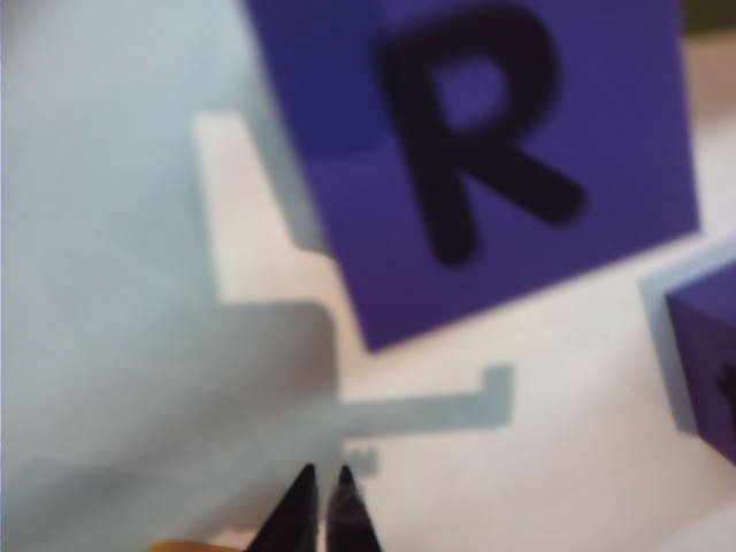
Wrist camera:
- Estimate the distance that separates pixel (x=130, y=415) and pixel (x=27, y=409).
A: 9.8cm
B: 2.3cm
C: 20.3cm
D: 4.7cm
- B: 2.3cm
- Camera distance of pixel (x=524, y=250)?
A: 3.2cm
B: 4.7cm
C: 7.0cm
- C: 7.0cm
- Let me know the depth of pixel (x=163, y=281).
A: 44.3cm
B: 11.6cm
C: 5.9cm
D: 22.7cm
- B: 11.6cm
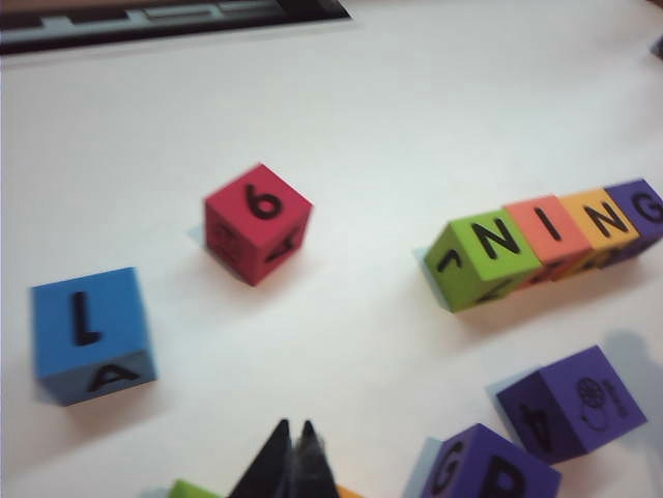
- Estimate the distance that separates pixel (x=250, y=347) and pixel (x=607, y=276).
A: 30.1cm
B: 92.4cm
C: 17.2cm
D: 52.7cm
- A: 30.1cm
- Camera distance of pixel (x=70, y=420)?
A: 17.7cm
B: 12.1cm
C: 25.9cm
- C: 25.9cm
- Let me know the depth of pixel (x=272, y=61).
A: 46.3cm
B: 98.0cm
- A: 46.3cm
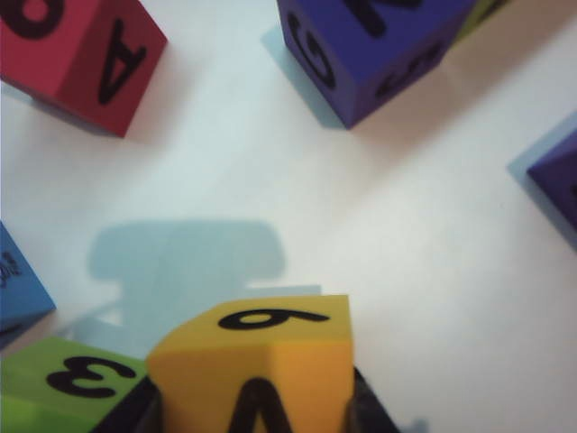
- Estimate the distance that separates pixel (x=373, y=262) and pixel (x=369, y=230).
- 1.4cm.
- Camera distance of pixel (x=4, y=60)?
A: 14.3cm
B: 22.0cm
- A: 14.3cm
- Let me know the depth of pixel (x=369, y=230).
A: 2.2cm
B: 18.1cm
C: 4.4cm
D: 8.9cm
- B: 18.1cm
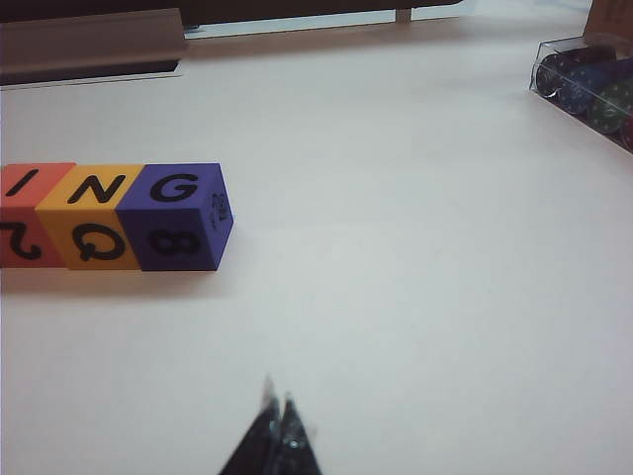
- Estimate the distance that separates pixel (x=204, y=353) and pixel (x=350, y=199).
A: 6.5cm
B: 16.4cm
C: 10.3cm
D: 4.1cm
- B: 16.4cm
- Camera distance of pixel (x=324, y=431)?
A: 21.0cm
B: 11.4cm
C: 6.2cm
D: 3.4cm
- A: 21.0cm
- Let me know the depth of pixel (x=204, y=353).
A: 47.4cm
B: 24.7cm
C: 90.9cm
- B: 24.7cm
